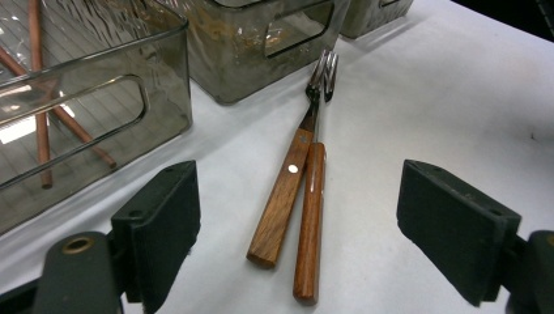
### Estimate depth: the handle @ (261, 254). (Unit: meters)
0.146 meters

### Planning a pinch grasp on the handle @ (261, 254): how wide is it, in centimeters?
1.4 centimeters

